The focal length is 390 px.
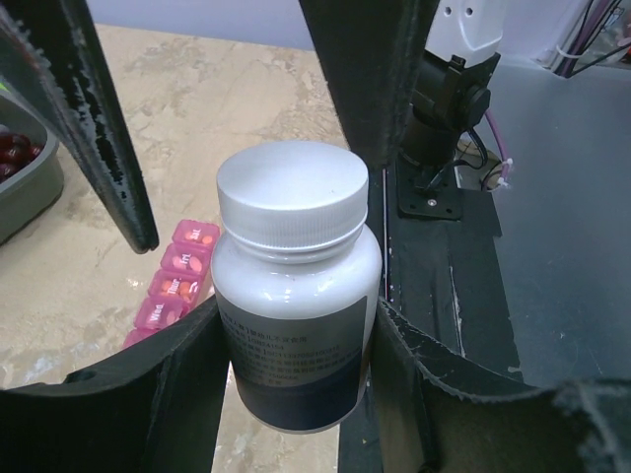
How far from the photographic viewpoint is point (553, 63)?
62.2 cm

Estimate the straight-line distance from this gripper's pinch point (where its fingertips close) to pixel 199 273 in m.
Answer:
0.221

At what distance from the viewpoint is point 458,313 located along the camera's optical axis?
1.152 feet

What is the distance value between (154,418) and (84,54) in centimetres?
6.5

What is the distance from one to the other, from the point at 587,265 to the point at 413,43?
0.403 metres

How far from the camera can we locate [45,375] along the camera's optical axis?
29.5 centimetres

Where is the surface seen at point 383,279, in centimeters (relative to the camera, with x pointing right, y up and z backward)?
(5.9, -3.9, -37.4)

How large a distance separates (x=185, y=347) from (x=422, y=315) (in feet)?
0.951

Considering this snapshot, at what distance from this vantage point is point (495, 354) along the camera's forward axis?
0.330m

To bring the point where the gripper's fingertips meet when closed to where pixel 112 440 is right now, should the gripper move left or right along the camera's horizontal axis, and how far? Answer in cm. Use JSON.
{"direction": "left", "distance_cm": 2.4}

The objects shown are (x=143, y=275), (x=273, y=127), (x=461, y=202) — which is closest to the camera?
(x=143, y=275)

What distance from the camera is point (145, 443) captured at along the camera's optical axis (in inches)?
2.76

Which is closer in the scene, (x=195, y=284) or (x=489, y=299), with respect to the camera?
(x=195, y=284)

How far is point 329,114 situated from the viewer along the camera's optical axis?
52.3cm

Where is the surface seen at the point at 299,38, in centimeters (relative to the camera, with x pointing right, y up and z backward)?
(-3.8, 33.4, -63.6)

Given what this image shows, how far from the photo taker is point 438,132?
411mm

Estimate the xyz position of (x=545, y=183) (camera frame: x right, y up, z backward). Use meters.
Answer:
(0.273, 0.068, -0.465)

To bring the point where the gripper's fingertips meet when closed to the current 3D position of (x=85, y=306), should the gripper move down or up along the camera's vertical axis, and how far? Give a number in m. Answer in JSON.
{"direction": "down", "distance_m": 0.034}

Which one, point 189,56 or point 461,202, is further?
point 189,56

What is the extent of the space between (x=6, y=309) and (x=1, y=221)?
8.0cm

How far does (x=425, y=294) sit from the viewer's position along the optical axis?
1.192ft

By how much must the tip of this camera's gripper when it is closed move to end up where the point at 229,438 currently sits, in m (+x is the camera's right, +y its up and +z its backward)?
(-0.060, -0.122, -0.134)

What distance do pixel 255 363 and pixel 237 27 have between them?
668 millimetres

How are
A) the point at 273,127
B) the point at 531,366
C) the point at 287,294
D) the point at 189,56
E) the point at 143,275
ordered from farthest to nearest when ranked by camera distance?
the point at 189,56
the point at 273,127
the point at 143,275
the point at 531,366
the point at 287,294

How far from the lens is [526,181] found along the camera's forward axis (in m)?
0.465

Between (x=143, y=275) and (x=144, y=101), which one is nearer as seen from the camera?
(x=143, y=275)

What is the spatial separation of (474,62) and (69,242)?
1.347 feet
